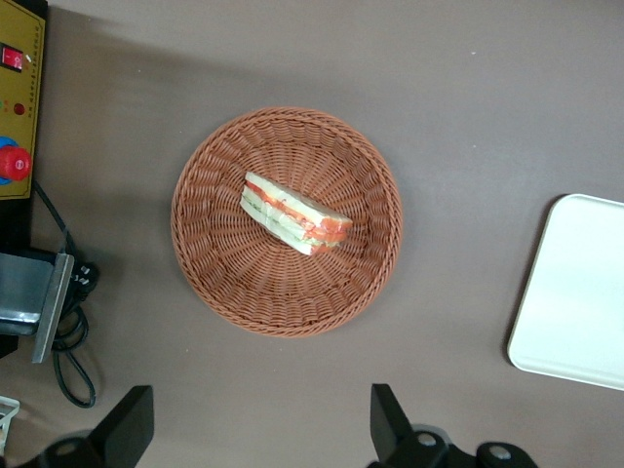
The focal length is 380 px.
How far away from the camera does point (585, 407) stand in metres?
0.57

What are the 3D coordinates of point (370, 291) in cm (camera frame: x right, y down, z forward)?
(7.2, 6.8, 49.4)

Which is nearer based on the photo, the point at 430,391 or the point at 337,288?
the point at 337,288

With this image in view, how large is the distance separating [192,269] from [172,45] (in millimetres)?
303

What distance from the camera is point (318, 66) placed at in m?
0.51

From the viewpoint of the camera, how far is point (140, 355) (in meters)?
0.56

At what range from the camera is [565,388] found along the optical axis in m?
0.57

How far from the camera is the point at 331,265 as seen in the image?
53.4 cm

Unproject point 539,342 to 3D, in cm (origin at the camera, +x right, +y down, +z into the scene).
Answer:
(33.2, 15.3, 55.4)

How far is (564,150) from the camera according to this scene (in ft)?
1.70

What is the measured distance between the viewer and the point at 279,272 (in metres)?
0.54

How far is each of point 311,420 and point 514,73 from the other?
57.6 centimetres

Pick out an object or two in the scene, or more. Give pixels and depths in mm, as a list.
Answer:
- yellow control box (20,116): 474 mm
- cream tray (575,283): 542 mm
- sandwich (293,214): 467 mm
- round reddish-brown wicker basket (214,263): 521 mm

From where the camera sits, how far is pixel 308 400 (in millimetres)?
572

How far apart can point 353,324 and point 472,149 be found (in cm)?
29.8

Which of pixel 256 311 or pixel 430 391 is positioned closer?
pixel 256 311

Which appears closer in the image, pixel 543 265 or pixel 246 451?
pixel 543 265

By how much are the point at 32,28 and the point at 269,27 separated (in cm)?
29.3
